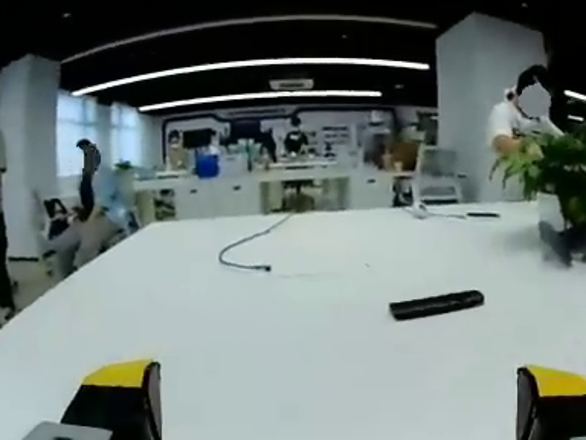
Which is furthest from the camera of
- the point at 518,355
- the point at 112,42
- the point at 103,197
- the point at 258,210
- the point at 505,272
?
the point at 112,42

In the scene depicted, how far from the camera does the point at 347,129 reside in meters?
4.648

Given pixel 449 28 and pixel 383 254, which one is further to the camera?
pixel 449 28

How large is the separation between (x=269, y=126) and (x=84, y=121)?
116.05 inches

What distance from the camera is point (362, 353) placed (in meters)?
0.348

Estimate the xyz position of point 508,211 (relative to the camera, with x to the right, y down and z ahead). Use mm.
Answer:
(774, -25, 977)

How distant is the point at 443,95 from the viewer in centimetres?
339.5

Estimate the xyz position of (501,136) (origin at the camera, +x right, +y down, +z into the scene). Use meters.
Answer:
(0.909, -0.368, 1.173)

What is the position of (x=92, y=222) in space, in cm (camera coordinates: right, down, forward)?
(-152.8, 3.1, 209.8)

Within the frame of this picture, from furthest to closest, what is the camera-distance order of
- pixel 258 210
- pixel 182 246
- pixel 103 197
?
pixel 258 210 → pixel 103 197 → pixel 182 246

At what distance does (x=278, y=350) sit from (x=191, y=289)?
253 millimetres

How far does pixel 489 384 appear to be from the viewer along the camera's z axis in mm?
253

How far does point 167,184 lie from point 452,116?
311.2cm

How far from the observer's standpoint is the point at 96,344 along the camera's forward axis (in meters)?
0.371

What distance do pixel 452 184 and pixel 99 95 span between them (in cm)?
532.2

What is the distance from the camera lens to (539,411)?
0.060m

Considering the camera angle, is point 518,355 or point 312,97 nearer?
point 518,355

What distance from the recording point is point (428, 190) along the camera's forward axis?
2.737m

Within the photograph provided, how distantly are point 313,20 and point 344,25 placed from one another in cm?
42.5

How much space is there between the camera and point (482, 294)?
418 millimetres

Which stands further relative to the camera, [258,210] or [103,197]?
[258,210]

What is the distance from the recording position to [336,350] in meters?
0.361

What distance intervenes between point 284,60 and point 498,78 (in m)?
2.881
